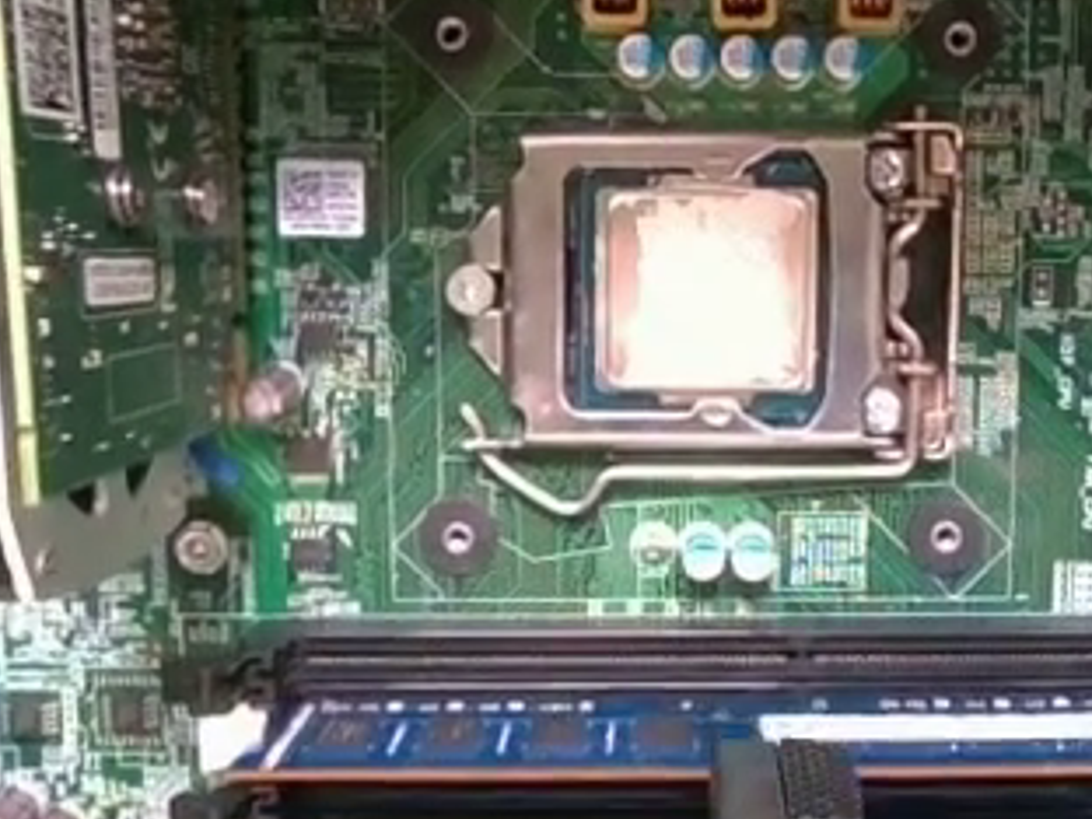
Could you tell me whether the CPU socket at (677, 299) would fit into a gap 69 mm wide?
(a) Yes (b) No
a
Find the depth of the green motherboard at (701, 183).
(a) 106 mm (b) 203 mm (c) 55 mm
b
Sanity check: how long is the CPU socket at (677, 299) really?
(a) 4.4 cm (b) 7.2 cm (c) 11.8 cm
b
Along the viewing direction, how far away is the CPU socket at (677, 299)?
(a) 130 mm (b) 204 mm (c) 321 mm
b
